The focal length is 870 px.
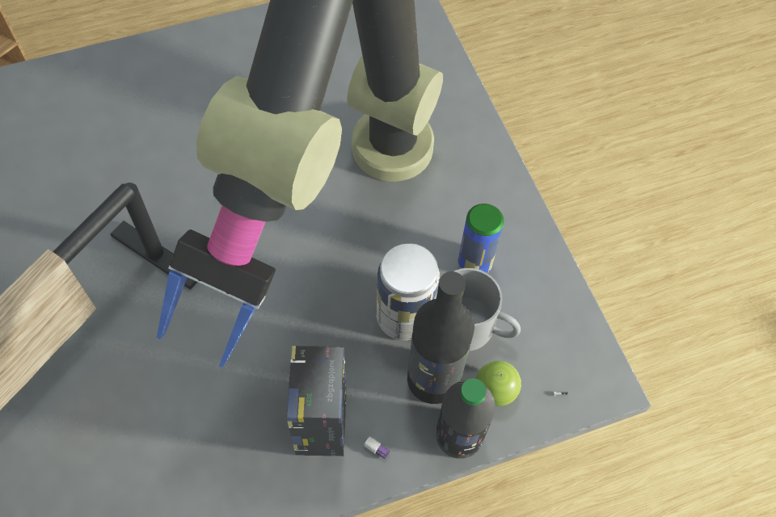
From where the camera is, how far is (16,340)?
3.599 feet

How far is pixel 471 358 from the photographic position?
125.9 centimetres

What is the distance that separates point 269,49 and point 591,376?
69.0 centimetres

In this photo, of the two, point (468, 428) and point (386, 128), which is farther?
point (386, 128)

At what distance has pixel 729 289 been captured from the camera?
7.807 ft

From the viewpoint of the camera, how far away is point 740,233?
2467 millimetres

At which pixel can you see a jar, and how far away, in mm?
[404, 287], 1139 mm

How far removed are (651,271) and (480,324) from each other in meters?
1.359

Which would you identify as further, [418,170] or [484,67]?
[484,67]

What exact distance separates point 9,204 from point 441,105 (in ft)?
2.365

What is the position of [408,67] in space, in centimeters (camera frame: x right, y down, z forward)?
(2.8, -26.1, 118.4)

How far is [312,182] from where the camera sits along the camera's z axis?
883 mm

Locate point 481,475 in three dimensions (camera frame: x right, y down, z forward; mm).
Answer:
(228, 530, 2116)

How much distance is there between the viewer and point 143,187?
138.6 cm

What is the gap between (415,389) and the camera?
1.206 metres

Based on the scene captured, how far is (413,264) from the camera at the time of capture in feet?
3.794

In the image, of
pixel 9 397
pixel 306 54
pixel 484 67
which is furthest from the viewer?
pixel 484 67

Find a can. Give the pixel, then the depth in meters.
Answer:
[480, 237], 1.215 meters

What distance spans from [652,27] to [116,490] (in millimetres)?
2346
